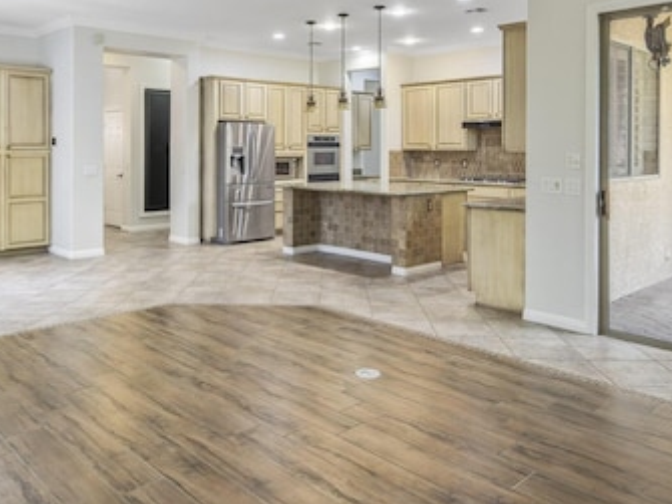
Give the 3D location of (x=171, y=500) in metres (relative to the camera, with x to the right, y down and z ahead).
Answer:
(-0.62, 0.93, 2.48)

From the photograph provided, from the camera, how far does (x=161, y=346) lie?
4416 mm

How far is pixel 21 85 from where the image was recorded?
7558 millimetres

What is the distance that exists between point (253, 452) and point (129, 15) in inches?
235

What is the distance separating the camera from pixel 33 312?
207 inches

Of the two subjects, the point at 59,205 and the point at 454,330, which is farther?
the point at 59,205

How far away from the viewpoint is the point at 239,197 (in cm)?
901

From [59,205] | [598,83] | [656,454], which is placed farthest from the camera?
[59,205]

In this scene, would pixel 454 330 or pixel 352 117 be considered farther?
pixel 352 117

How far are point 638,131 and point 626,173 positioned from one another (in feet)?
1.61

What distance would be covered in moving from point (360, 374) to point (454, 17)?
5115 mm

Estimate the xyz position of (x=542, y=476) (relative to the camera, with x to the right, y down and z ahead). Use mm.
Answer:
(823, 897, 2718)

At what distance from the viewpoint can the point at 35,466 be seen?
2709 mm

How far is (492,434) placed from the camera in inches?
123

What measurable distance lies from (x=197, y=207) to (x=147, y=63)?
2975 millimetres

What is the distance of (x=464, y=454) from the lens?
115 inches

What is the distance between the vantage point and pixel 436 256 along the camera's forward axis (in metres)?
7.25

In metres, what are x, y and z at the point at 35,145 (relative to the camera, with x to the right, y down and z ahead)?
(-3.69, -1.30, 7.77)

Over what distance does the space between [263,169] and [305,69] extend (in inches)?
93.9

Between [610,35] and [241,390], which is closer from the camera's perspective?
[241,390]

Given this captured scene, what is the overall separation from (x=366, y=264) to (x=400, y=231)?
90 cm

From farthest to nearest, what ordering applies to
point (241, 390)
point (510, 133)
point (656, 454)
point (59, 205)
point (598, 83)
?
point (59, 205) > point (510, 133) > point (598, 83) > point (241, 390) > point (656, 454)

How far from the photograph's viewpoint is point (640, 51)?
5486mm
